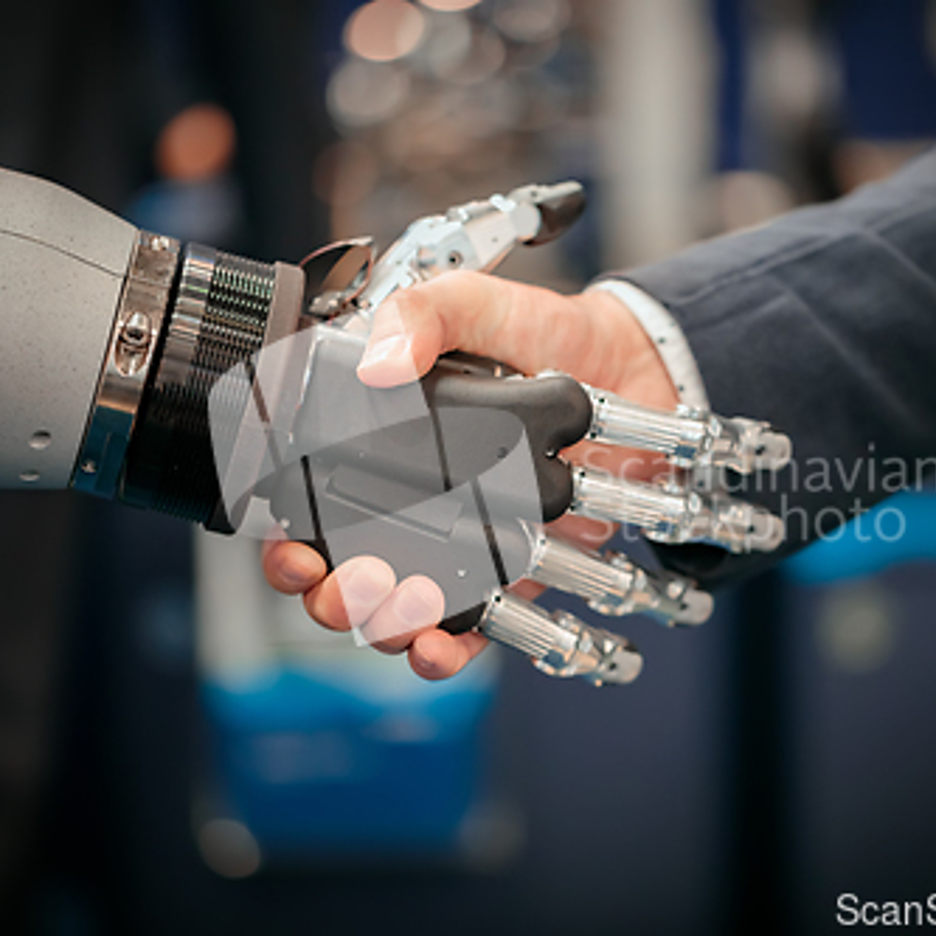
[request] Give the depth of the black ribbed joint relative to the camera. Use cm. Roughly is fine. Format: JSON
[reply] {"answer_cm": 44}
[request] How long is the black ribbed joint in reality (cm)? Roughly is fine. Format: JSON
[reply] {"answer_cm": 9}
